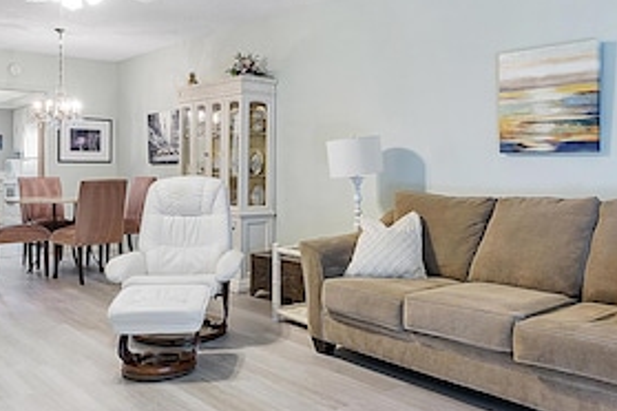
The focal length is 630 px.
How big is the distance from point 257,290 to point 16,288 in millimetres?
2192

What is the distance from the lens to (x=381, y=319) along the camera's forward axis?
124 inches

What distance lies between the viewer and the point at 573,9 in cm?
332

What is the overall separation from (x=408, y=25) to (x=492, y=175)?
1237 millimetres

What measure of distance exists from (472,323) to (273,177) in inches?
125

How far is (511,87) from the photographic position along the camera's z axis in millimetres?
3594

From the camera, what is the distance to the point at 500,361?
106 inches

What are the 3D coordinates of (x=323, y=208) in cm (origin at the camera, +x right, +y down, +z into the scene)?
(14, 2, 505)

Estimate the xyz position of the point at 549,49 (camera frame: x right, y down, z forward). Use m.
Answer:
(1.35, -0.88, 3.39)

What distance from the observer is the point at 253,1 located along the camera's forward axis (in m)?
5.06

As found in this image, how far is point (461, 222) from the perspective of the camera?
357 centimetres

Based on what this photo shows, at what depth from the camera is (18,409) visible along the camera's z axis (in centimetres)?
287

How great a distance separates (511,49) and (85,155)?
5941mm

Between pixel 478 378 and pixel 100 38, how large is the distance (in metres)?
5.39

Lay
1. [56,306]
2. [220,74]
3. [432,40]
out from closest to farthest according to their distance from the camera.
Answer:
[432,40] → [56,306] → [220,74]

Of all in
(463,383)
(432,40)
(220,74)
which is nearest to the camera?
(463,383)

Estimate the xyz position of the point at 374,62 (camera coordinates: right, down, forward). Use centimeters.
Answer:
(50, -105, 452)

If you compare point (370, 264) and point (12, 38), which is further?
point (12, 38)

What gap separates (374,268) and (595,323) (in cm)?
132

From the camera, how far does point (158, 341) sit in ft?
11.5

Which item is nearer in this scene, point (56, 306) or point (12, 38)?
point (56, 306)

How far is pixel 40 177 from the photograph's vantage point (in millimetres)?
7239

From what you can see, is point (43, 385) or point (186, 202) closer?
point (43, 385)
